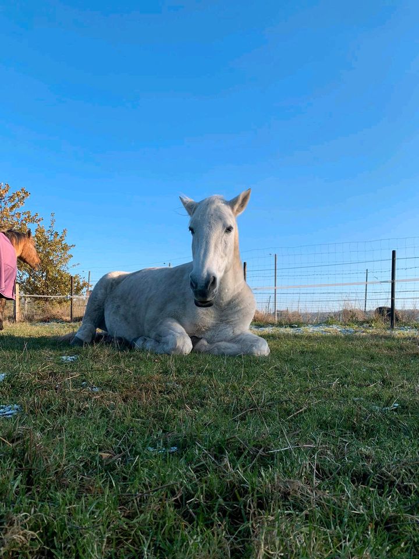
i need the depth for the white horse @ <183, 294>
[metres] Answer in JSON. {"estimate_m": 3.34}
